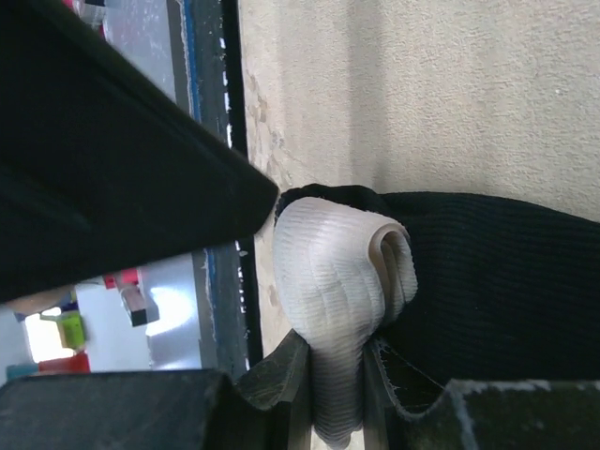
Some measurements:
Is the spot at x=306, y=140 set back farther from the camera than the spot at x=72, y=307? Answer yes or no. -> no
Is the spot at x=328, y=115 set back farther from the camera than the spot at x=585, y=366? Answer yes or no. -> yes
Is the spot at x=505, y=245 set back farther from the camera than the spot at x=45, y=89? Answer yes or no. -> yes
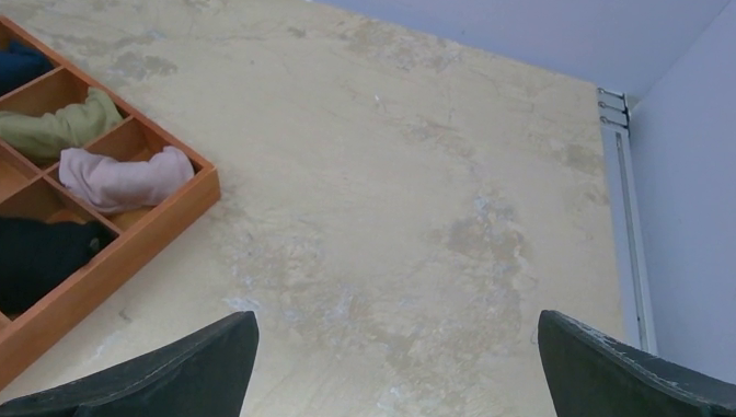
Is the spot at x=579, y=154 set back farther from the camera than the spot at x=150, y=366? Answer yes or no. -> yes
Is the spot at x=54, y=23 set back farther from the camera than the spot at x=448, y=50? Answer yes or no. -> no
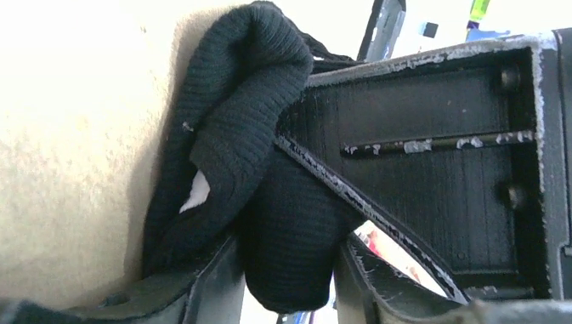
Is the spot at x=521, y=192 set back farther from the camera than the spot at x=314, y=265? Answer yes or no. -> no
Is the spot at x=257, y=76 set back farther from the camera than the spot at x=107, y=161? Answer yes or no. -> yes
